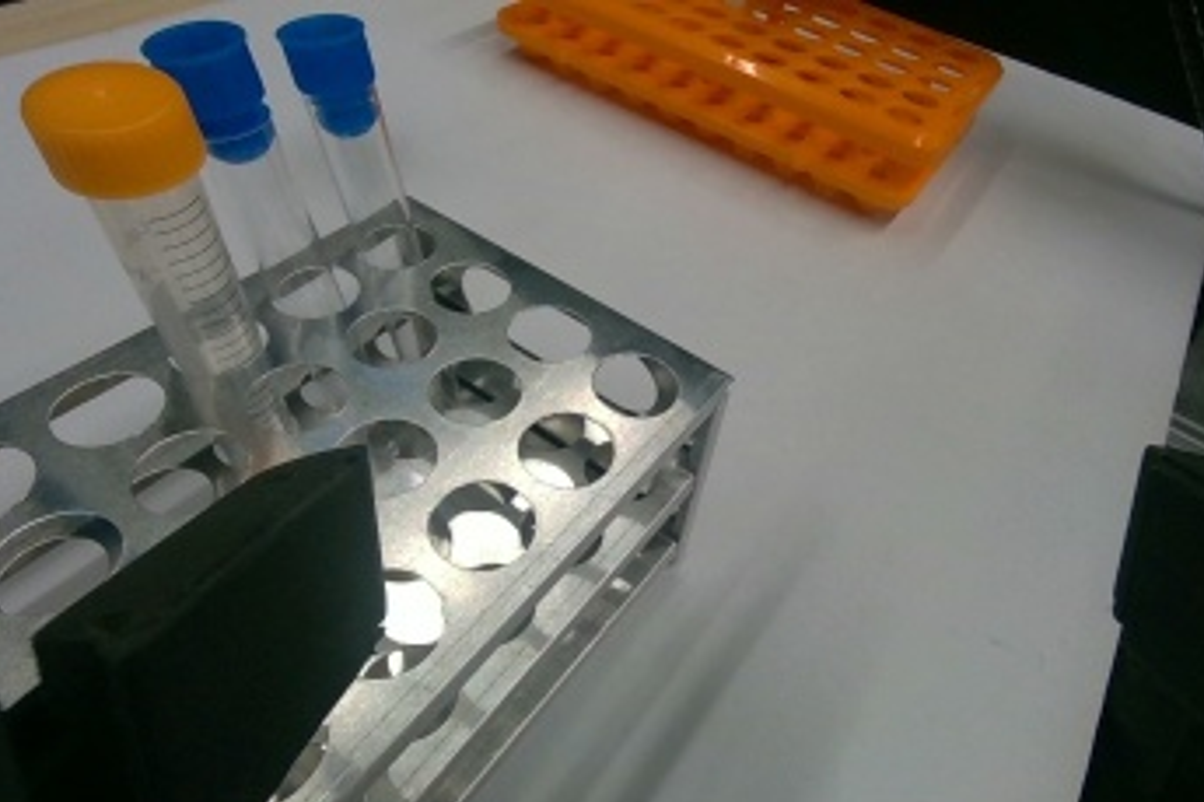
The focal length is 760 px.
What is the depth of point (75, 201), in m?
0.28
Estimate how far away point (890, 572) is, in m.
0.23
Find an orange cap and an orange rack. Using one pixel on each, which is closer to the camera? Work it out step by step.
Orange cap: at (103, 113), depth ≈ 10.9 cm
Orange rack: at (824, 89), depth ≈ 33.2 cm
Comparison: 10.9 < 33.2
Answer: orange cap
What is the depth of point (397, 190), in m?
0.17
